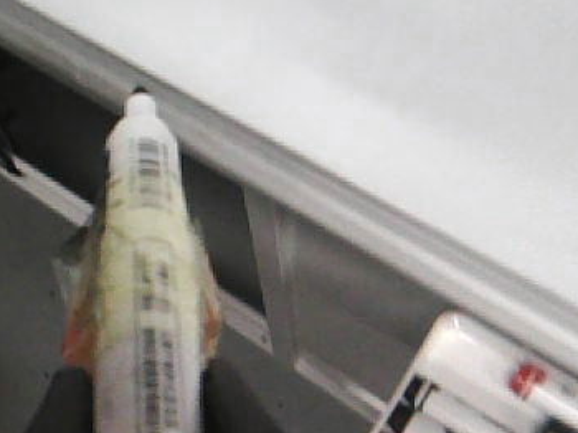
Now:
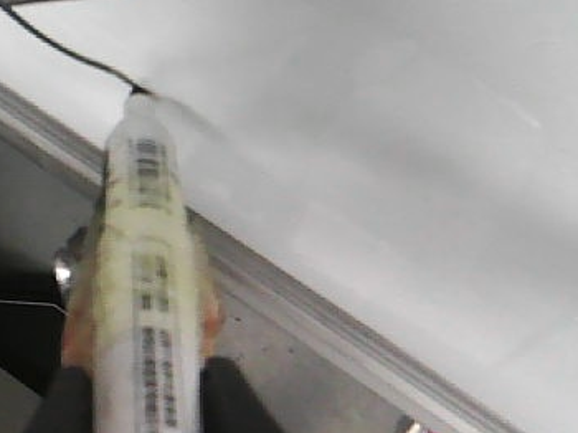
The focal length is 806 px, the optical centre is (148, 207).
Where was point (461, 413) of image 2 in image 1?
[374, 216]
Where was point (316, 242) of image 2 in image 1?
[261, 76]
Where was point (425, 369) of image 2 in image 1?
[345, 183]
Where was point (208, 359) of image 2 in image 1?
on the gripper
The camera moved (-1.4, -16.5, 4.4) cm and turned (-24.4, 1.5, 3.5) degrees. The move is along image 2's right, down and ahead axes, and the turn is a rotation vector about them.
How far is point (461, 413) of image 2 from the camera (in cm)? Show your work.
Same point in image 1: (374, 216)
Lens distortion: small
Corrected for the turn = (374, 216) rotated by (24.4, -1.5, -3.5) degrees = (361, -162)
Disparity in y = -162 - 413 = -575 px
Pixels from centre = -162 - 207 = -369 px
Depth = (focal length * move down - pixels from centre * move ahead) / disparity = (806 * (-16.5) - (-369) * 4.4) / (-575) = (-13299 - (-1623.6)) / (-575) = -11675.4 / (-575) = 20.3 cm
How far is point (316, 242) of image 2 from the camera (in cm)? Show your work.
Same point in image 1: (261, 76)
Lens distortion: small
Corrected for the turn = (261, 76) rotated by (24.4, -1.5, -3.5) degrees = (237, -336)
Disparity in y = -336 - 242 = -578 px
Pixels from centre = -336 - 207 = -543 px
Depth = (focal length * move down - pixels from centre * move ahead) / disparity = (806 * (-16.5) - (-543) * 4.4) / (-578) = (-13299 - (-2389.2)) / (-578) = -10909.8 / (-578) = 18.9 cm
